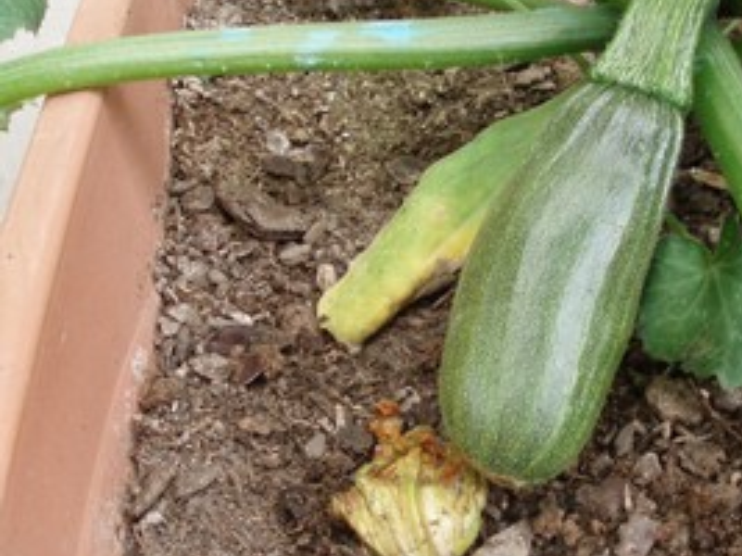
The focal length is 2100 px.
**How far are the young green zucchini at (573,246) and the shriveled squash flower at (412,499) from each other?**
The real-world distance between the young green zucchini at (573,246) and the shriveled squash flower at (412,499) is approximately 0.087 m.

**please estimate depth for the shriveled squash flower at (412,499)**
The distance between the camera and the shriveled squash flower at (412,499) comes out to 0.610 m.

